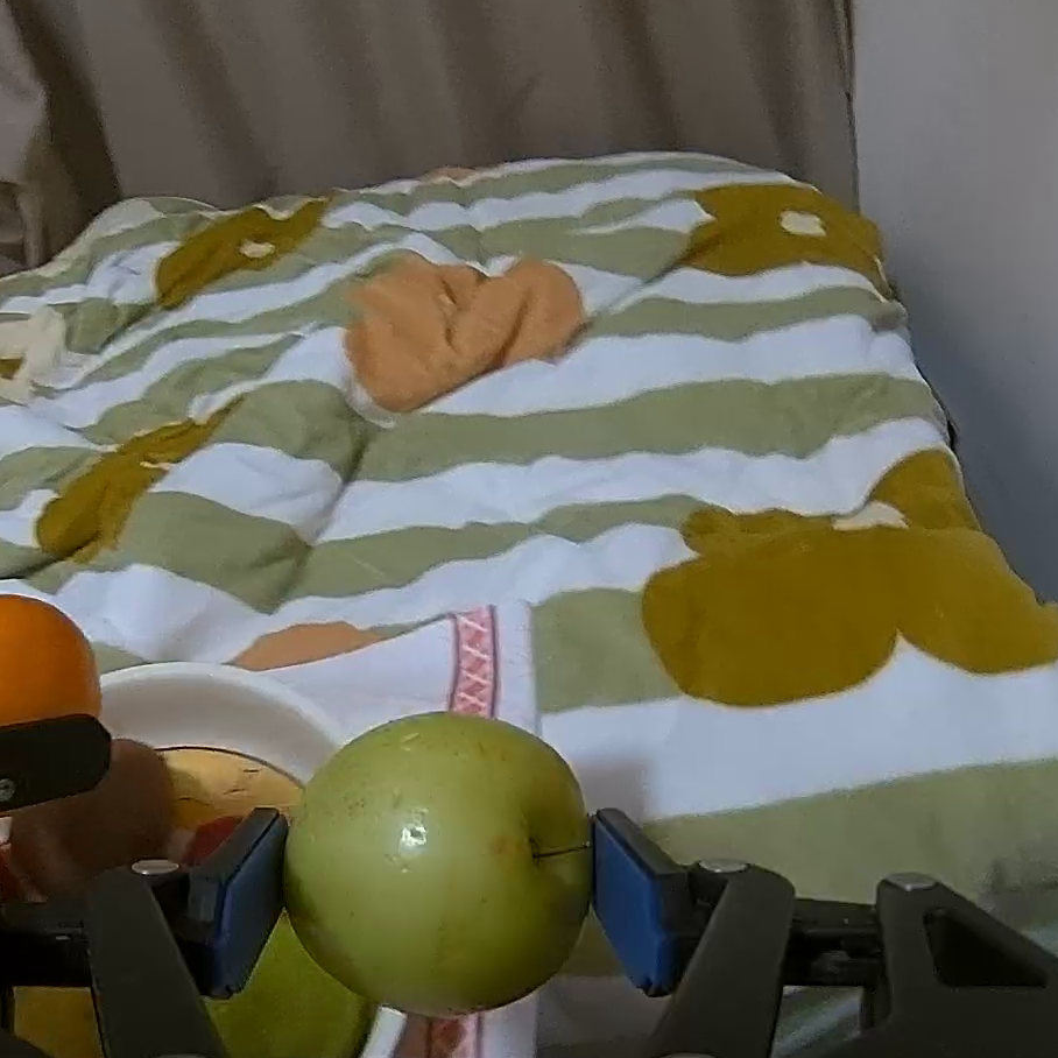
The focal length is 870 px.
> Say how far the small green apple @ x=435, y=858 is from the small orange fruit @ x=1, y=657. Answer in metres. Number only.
0.13
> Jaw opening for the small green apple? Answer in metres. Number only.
0.05
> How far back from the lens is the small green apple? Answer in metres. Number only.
0.12
